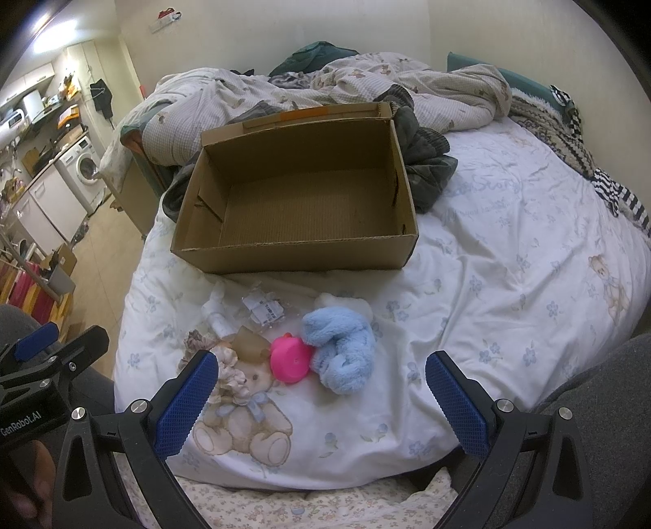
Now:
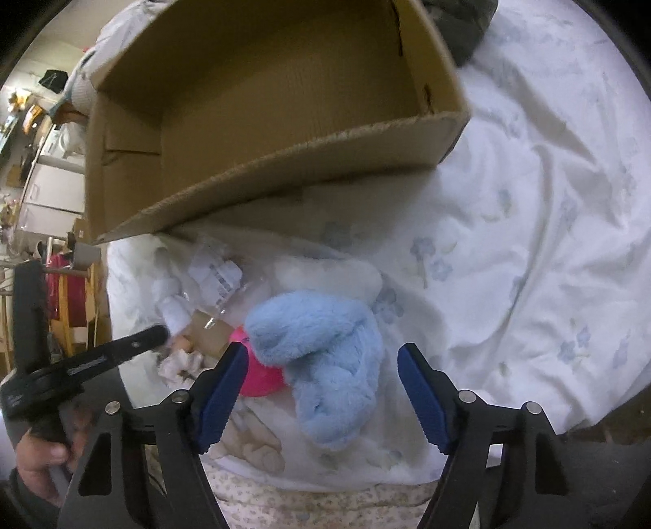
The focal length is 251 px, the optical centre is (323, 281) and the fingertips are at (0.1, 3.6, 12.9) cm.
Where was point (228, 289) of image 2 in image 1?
[273, 316]
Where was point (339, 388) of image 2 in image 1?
[359, 350]
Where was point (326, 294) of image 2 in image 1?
[350, 309]
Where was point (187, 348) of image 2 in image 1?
[230, 348]
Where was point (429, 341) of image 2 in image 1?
[398, 345]
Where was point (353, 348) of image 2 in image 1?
[362, 336]
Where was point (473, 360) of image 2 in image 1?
[424, 356]
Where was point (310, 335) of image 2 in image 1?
[343, 323]
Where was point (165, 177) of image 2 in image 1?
[222, 239]
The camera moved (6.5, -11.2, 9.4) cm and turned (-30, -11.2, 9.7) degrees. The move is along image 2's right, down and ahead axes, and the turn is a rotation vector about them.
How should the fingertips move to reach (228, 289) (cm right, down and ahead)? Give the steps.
Same point in image 1: (273, 316)
Lens distortion: small
Corrected for the turn = (273, 316) rotated by (30, 11.2, -9.7) degrees = (317, 184)
Parallax in y = 184 - 289 = -105 px
Pixels from centre = 184 - 281 = -97 px
Depth = (focal length · move down - pixels from centre · move ahead) / parallax = (251 · (-11.2) - (-97) · 9.4) / (-105) = (-2811.2 - (-911.8)) / (-105) = -1899.4 / (-105) = 18.1 cm
Right of the camera ≈ -7.2 cm
Down from the camera ≈ 0.6 cm
From the fingertips = (right, down, depth) - fingertips = (-7.2, 0.6, 18.1) - (0.1, 3.6, 12.9) = (-7.3, -3.0, 5.2) cm
If I closed now, would that point be between the fingertips? no
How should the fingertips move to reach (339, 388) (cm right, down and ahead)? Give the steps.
Same point in image 1: (359, 350)
Lens distortion: small
Corrected for the turn = (359, 350) rotated by (30, 11.2, -9.7) degrees = (413, 204)
Parallax in y = 204 - 388 = -184 px
Pixels from centre = 204 - 281 = -77 px
Depth = (focal length · move down - pixels from centre · move ahead) / parallax = (251 · (-11.2) - (-77) · 9.4) / (-184) = (-2811.2 - (-723.8)) / (-184) = -2087.4 / (-184) = 11.3 cm
Right of the camera ≈ 0.8 cm
Down from the camera ≈ 5.2 cm
From the fingertips = (right, down, depth) - fingertips = (0.8, 5.2, 11.3) - (0.1, 3.6, 12.9) = (0.7, 1.6, -1.6) cm
If I closed now, would that point be between the fingertips? maybe
